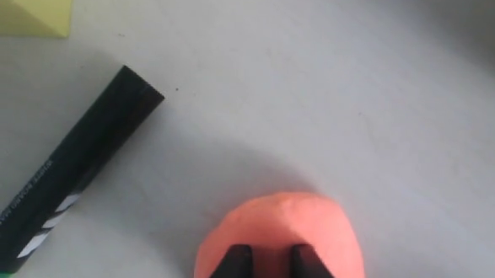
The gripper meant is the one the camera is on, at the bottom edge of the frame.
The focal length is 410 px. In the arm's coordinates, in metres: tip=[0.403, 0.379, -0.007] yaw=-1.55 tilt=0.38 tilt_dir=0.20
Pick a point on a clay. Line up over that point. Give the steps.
Clay: pixel (276, 222)
Spot straight below the gripper: (273, 277)
Error right in the image ~ 0.000 m
Error up in the image ~ 0.016 m
Image right, in the arm's axes = (cos(yaw), sin(yaw)) = (cos(-1.55), sin(-1.55)) = (0.021, -1.000)
Image up, in the arm's axes = (-sin(yaw), cos(yaw)) = (1.000, 0.021)
Move = error right * image right + error up * image up = 0.000 * (0.021, -1.000) + 0.016 * (1.000, 0.021) = (0.016, 0.000) m
Target = tip + move = (0.403, 0.379) + (0.016, 0.000) = (0.419, 0.379) m
Distance to move = sqrt(0.016**2 + 0.000**2) = 0.016 m
Lined up before the move (within 0.02 m)? 0.016 < 0.02, so yes
